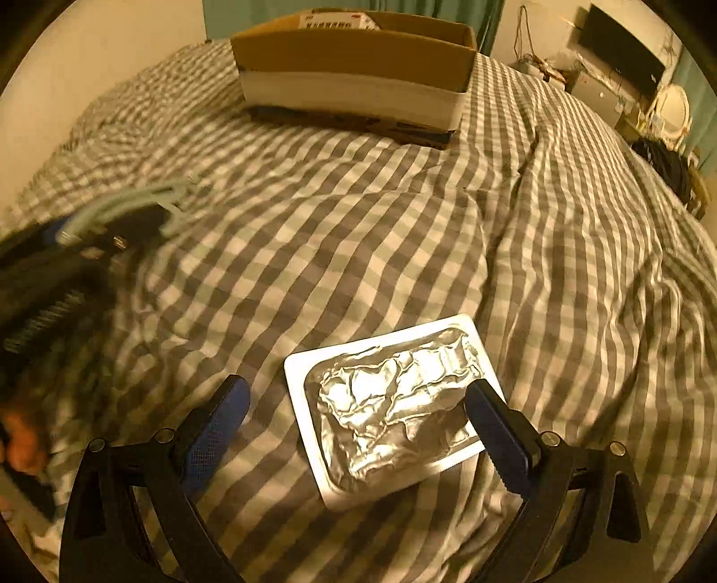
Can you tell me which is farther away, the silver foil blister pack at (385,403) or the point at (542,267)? The point at (542,267).
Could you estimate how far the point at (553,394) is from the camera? Approximately 11.4 cm.
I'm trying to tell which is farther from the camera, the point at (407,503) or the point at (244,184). The point at (244,184).
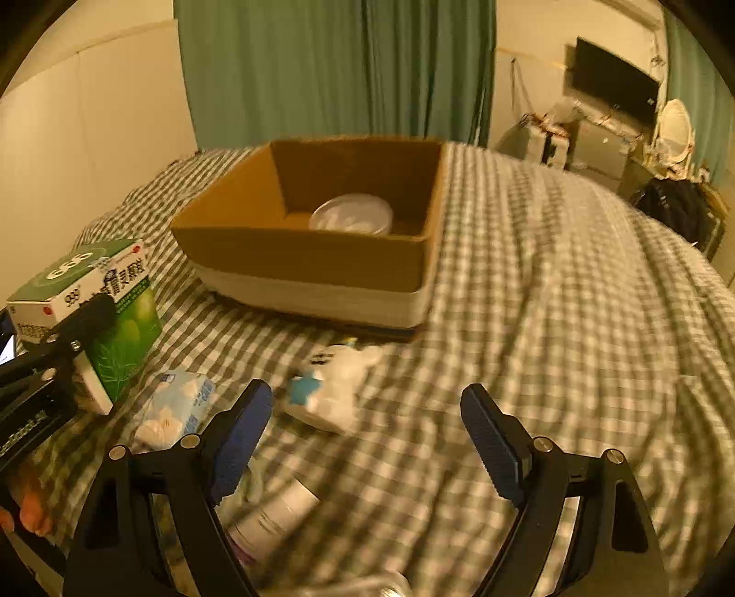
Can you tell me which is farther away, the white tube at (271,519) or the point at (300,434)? The point at (300,434).
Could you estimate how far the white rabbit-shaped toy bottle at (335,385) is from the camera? Approximately 17.0 cm.
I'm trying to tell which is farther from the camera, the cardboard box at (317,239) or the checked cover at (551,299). The checked cover.
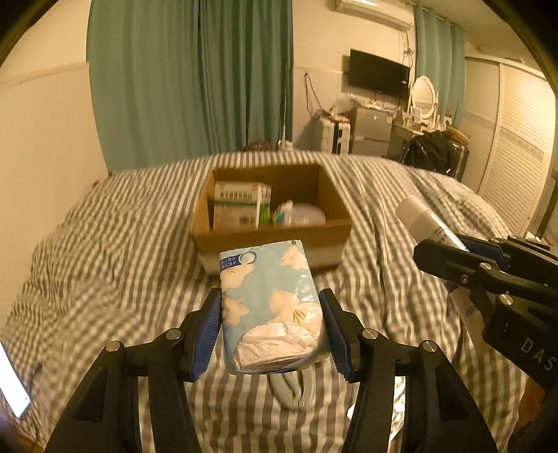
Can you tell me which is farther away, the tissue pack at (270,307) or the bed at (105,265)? The bed.
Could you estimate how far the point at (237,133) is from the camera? Approximately 213.6 cm.
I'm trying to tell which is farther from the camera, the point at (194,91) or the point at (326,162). The point at (194,91).
